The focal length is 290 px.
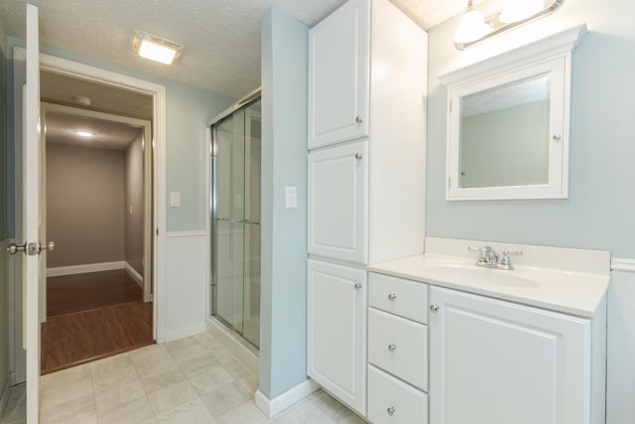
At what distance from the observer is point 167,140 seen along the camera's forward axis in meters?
2.41

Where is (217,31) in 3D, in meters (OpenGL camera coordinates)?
(-0.60, 1.09, -1.72)

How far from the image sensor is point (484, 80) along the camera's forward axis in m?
1.47

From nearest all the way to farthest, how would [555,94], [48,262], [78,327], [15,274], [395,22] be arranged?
[555,94] < [395,22] < [15,274] < [78,327] < [48,262]

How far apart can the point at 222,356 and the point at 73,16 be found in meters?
2.36

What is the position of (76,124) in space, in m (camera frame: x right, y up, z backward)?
(-2.99, 1.09, -3.55)

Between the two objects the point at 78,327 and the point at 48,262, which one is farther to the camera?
the point at 48,262

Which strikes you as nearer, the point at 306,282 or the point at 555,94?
the point at 555,94

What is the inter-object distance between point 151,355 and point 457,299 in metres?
2.22

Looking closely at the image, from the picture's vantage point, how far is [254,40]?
6.00 feet

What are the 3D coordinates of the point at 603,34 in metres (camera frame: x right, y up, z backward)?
(1.16, 0.72, -1.16)

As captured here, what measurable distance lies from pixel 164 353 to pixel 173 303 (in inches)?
15.4

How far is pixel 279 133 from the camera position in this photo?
1550 millimetres

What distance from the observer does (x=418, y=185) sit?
1.67 m

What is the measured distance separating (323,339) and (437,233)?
0.89 metres

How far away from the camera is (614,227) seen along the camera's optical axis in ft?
3.72

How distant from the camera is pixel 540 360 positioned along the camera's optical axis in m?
0.88

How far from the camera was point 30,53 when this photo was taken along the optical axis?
1.29 meters

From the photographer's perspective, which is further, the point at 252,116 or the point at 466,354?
the point at 252,116

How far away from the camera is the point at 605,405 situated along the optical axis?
3.76 feet

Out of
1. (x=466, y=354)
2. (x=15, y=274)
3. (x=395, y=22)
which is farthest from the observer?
(x=15, y=274)

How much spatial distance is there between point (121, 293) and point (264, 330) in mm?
3123

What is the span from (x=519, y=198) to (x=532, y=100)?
46 centimetres
